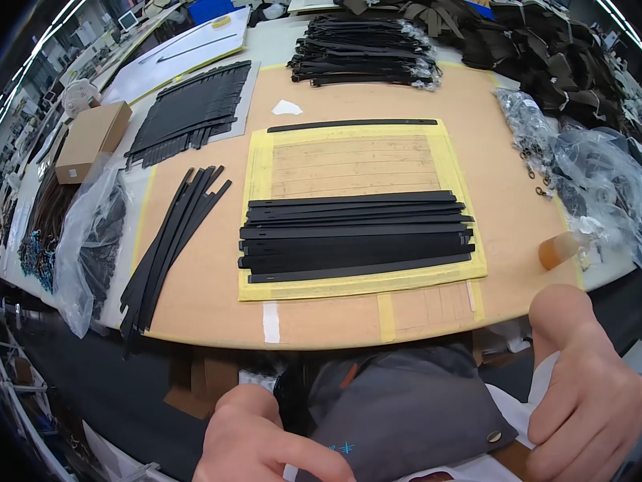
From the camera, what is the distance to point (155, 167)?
552mm

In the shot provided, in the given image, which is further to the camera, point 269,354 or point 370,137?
point 269,354

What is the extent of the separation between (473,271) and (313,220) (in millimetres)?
313

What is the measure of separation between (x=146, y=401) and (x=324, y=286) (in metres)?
1.02

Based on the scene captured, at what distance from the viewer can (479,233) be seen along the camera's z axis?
1.360 feet

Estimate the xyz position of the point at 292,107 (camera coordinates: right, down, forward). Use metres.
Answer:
(-0.078, -0.338, 0.558)

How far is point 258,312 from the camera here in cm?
41.4

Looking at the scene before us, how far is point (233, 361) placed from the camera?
2.590ft

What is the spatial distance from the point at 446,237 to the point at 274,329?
1.133 ft

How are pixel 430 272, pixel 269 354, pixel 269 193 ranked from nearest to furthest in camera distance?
pixel 430 272 → pixel 269 193 → pixel 269 354

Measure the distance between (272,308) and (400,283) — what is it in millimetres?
226

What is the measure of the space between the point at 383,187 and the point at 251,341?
1.252 ft

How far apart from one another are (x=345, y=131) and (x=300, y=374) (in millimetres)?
640

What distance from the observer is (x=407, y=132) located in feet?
1.65

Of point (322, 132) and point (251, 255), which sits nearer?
point (251, 255)

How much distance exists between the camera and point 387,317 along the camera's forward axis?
0.39 metres

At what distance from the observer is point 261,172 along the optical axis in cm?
49.5

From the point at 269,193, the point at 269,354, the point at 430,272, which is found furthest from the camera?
the point at 269,354

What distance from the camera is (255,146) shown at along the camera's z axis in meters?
0.52

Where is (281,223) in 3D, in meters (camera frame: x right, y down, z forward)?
(-0.070, -0.031, 0.439)

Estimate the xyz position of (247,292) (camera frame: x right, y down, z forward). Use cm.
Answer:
(-13.1, 9.0, 41.5)

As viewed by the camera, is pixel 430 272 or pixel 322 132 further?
pixel 322 132

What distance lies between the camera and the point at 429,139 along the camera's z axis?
1.625 feet
